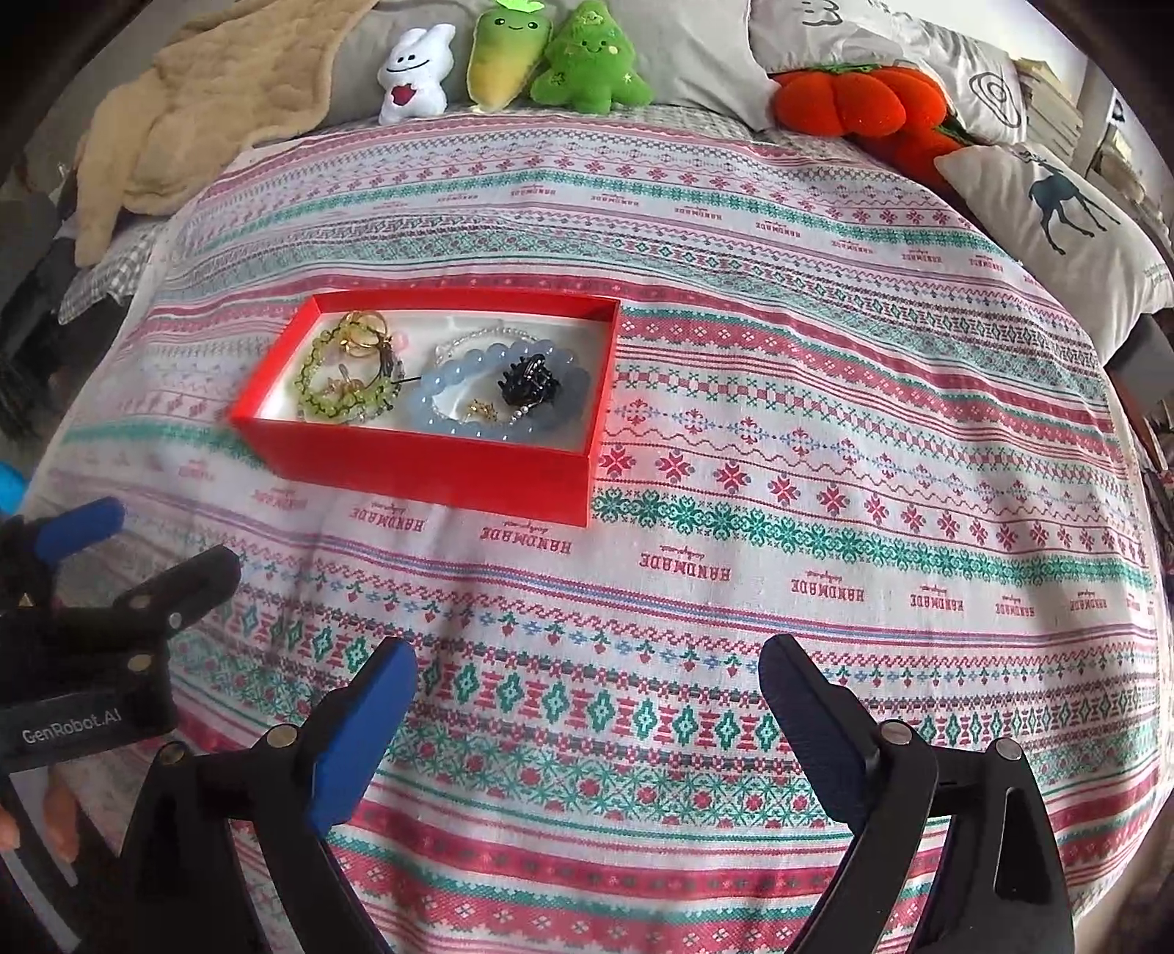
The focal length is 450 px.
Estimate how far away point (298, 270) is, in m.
0.272
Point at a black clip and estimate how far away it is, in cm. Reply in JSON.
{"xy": [524, 385], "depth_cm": 18.7}
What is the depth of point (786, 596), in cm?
18.8
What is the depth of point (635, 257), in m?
0.277
